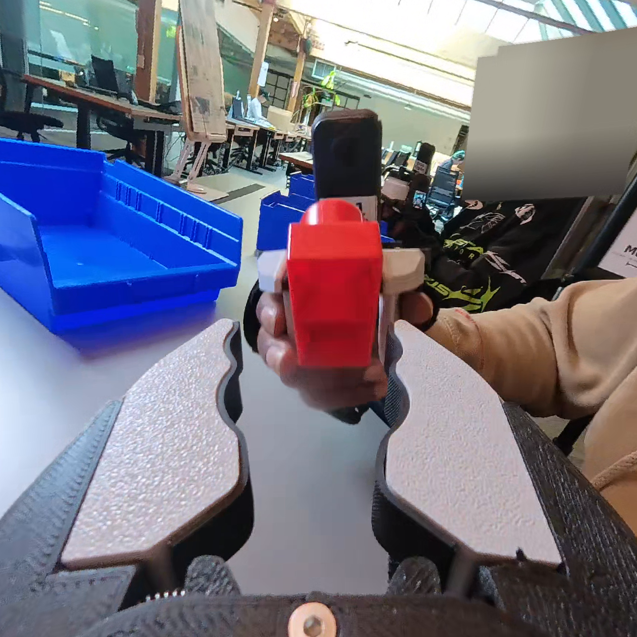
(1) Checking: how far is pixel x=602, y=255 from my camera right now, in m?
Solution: Looks like 0.634 metres.
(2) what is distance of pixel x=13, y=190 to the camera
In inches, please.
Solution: 20.2 inches, roughly.
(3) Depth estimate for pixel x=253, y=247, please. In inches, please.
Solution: It's 30.2 inches away.
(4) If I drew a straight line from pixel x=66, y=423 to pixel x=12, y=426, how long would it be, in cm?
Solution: Straight line: 2.9 centimetres.
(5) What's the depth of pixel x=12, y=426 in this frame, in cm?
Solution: That's 24.7 centimetres.
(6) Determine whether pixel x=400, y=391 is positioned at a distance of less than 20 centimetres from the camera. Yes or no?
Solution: yes
